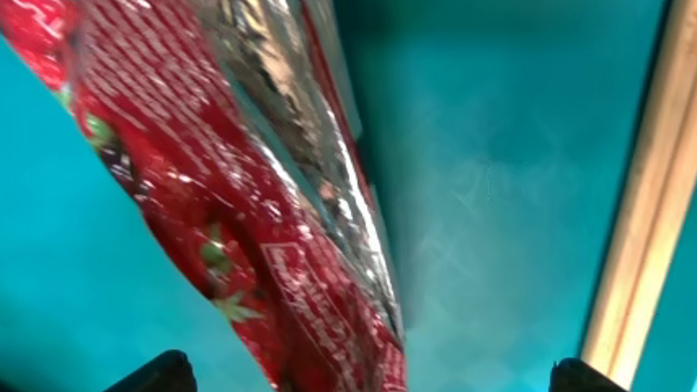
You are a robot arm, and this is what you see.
<question>distance camera the red wrapper seen at (x=224, y=142)
[centimeters] Tell me briefly.</question>
<answer>The red wrapper seen at (x=224, y=142) sits about 8.2 cm away.</answer>
<question>hey which is further back, pixel (x=674, y=142) or pixel (x=48, y=268)
Tell me briefly.</question>
<answer>Looks like pixel (x=48, y=268).</answer>
<question>Need depth of pixel (x=48, y=330) from the camera. [centimeters] Tell me briefly.</question>
<answer>The depth is 16.0 cm.</answer>
<question>Straight-line distance, the red wrapper seen at (x=224, y=142) to pixel (x=327, y=358), in centimeters? Tell me briefly.</question>
<answer>About 4.9 cm.</answer>
